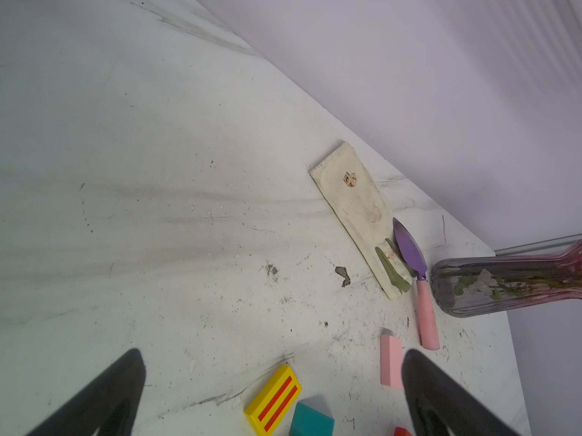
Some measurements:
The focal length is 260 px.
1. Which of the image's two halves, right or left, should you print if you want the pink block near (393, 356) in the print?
right
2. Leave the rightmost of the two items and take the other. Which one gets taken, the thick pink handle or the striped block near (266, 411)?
the striped block
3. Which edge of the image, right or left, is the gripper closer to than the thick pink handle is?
left
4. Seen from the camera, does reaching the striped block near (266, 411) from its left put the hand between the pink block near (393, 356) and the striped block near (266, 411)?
no
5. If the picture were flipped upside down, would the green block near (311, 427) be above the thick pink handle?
yes
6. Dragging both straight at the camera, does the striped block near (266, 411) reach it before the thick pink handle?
yes
